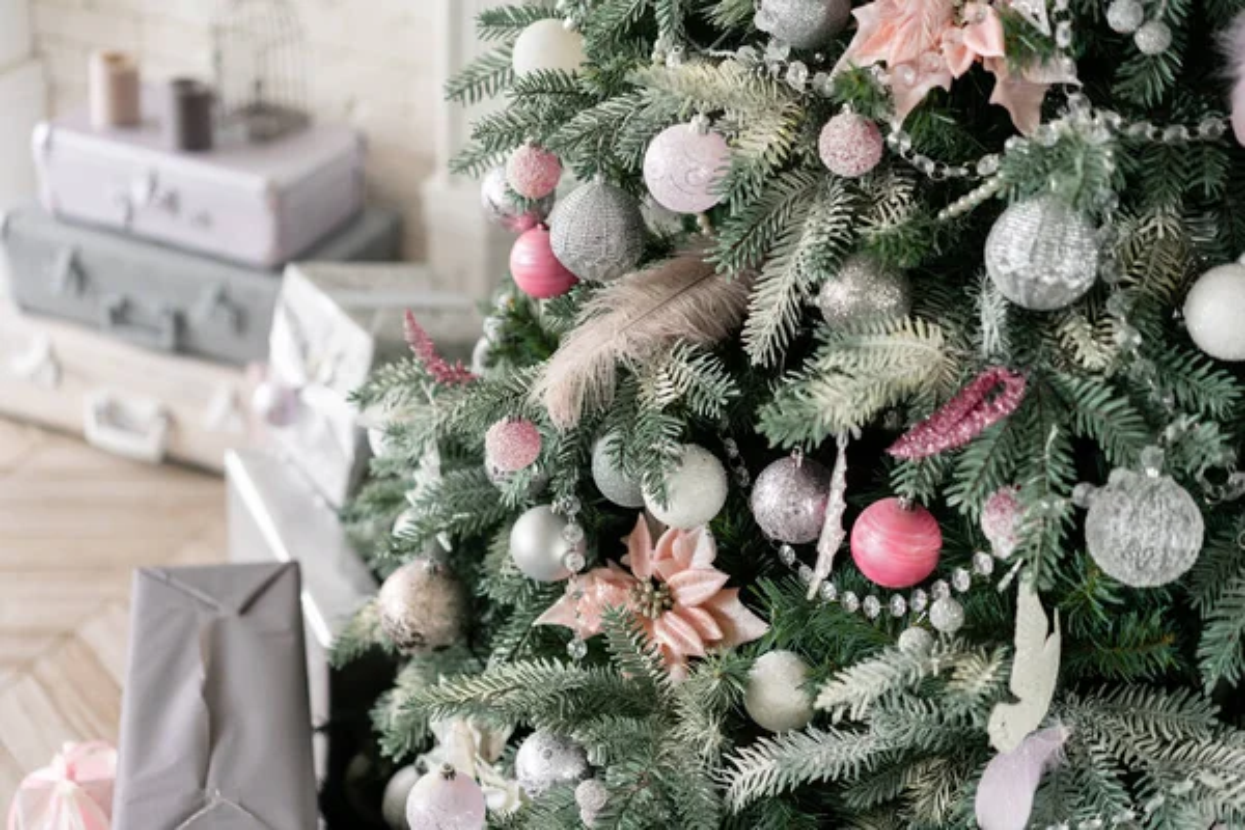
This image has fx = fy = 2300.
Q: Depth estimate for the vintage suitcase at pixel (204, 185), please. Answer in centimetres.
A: 273 cm
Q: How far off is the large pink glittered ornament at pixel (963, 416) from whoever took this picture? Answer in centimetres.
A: 148 cm
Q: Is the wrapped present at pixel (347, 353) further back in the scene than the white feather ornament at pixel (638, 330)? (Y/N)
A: Y
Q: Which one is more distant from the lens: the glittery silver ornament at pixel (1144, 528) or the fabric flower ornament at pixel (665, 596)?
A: the fabric flower ornament
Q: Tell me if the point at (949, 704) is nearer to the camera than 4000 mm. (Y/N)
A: Y
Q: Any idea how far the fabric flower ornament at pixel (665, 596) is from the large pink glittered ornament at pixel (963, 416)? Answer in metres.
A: 0.33 m
